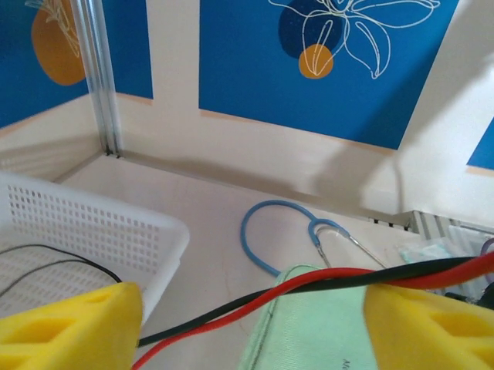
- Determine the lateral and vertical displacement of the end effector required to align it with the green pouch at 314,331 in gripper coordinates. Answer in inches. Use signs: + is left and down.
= -2.6, 7.6
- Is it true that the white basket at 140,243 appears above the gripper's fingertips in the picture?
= yes
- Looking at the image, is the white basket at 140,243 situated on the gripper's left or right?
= left
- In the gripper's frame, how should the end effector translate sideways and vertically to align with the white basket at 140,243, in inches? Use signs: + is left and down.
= 5.9, 7.1
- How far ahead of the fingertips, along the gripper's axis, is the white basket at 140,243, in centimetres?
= 26.8
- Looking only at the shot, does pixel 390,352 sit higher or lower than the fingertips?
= lower
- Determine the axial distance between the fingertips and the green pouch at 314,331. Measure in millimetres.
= 142
